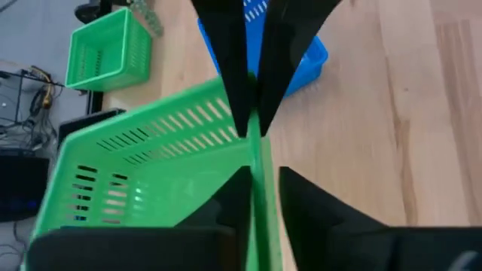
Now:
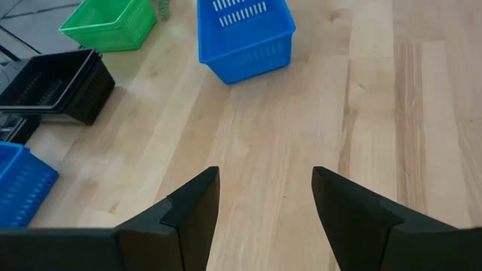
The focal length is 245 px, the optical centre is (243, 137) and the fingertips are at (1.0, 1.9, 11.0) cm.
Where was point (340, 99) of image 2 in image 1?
[387, 110]
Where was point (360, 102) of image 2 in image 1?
[410, 111]
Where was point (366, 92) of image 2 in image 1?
[414, 96]
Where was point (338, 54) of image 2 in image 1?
[372, 51]
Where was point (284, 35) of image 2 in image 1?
[317, 64]
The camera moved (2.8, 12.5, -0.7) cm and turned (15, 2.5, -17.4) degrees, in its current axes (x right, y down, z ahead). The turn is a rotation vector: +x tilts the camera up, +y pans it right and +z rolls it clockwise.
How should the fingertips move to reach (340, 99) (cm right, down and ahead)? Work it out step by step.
In image 1: (387, 110)
Lens distortion: small
Without the rotation = (387, 110) rotated by (-15, -2.5, 17.4) degrees = (369, 217)
Shift in y = 217 - 99 = 118 px
Pixels from centre = 217 - 137 = 80 px
Depth = (focal length * move down - pixels from centre * move ahead) / shift = (245 * 12.5 - 80 * (-0.7)) / 118 = (3062.5 - (-56)) / 118 = 3118.5 / 118 = 26.4 cm
Right of the camera = (x - centre x) * depth / focal length = (340 - 243) * 26.4 / 245 = 10.5 cm
Down from the camera = (y - centre y) * depth / focal length = (99 - 137) * 26.4 / 245 = -4.1 cm
Offset = (right, down, depth) - fingertips = (10.5, -4.1, 26.4) - (1.0, 1.9, 11.0) = (9.5, -6.0, 15.4) cm
Between the fingers? no
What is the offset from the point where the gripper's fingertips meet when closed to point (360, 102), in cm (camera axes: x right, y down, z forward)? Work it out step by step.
In image 1: (410, 111)
Lens distortion: small
Without the rotation = (410, 111) rotated by (-15, -2.5, 17.4) degrees = (390, 225)
Shift in y = 225 - 102 = 123 px
Pixels from centre = 225 - 137 = 88 px
Depth = (focal length * move down - pixels from centre * move ahead) / shift = (245 * 12.5 - 88 * (-0.7)) / 123 = (3062.5 - (-61.6)) / 123 = 3124.1 / 123 = 25.4 cm
Right of the camera: about 12.3 cm
Down from the camera: about -3.7 cm
Offset = (right, down, depth) - fingertips = (12.3, -3.7, 25.4) - (1.0, 1.9, 11.0) = (11.3, -5.6, 14.4) cm
Between the fingers? no
